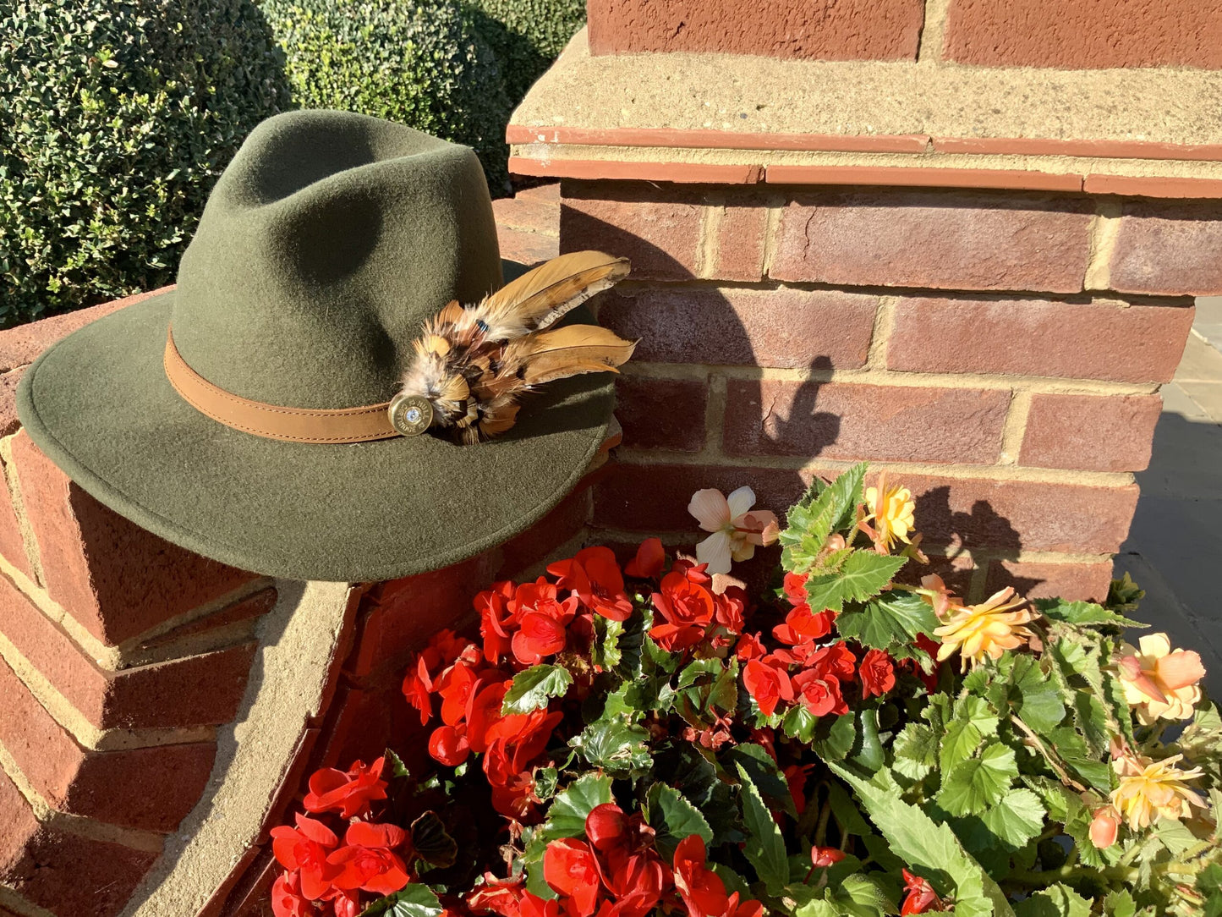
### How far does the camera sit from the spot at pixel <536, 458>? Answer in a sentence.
The image puts the spot at pixel <536, 458> at a depth of 70.9 cm.

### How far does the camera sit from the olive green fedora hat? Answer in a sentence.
The image puts the olive green fedora hat at a depth of 65.6 cm.

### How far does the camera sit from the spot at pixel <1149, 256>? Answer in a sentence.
The image puts the spot at pixel <1149, 256> at a depth of 73.5 cm.

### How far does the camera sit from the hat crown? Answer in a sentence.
The image puts the hat crown at a depth of 66.6 cm.

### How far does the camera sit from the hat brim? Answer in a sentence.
The image puts the hat brim at a depth of 66.0 cm.

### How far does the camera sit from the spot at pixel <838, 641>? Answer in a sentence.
The image puts the spot at pixel <838, 641> at a depth of 72.9 cm.

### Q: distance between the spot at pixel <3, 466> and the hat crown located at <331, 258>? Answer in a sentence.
The actual distance between the spot at pixel <3, 466> and the hat crown located at <331, 258> is close to 24.5 cm.

